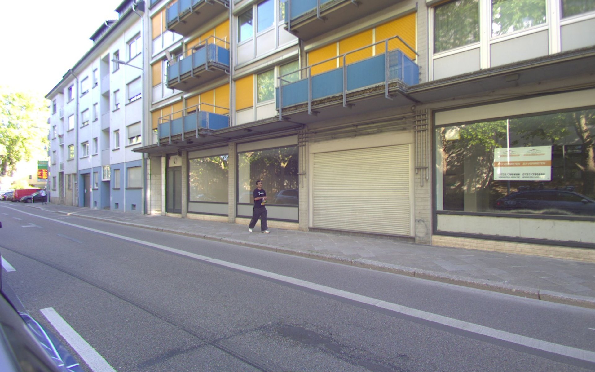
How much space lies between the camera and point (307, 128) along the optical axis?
10417 millimetres

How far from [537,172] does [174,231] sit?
11335 mm

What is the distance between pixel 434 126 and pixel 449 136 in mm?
1868

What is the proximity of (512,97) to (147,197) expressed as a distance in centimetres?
1819

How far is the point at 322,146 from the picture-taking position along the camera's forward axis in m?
10.1

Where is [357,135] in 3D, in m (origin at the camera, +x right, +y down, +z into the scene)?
(1.93, -1.46, 9.26)

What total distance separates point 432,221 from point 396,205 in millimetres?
1014

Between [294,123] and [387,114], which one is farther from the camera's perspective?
[294,123]

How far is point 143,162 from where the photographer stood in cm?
1851

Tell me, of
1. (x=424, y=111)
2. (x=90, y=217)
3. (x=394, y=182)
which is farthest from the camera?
(x=90, y=217)

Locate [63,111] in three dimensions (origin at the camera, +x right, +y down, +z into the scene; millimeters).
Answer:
(-24994, -7788, 33603)

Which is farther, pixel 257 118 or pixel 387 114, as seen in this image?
pixel 257 118

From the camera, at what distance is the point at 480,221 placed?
7136 mm

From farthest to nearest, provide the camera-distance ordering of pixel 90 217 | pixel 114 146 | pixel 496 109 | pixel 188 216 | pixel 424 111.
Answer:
pixel 114 146, pixel 90 217, pixel 188 216, pixel 424 111, pixel 496 109

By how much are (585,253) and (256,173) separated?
15641 millimetres

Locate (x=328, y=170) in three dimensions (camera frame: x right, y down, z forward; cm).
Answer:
(113, -45, 996)

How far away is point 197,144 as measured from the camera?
14.9 m

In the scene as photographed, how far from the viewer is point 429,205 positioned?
780 centimetres

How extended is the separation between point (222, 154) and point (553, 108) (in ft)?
37.1

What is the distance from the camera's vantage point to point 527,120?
703 centimetres

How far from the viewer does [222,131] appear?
478 inches

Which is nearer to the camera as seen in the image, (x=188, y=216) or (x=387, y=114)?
(x=387, y=114)

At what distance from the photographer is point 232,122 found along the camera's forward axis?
1317cm
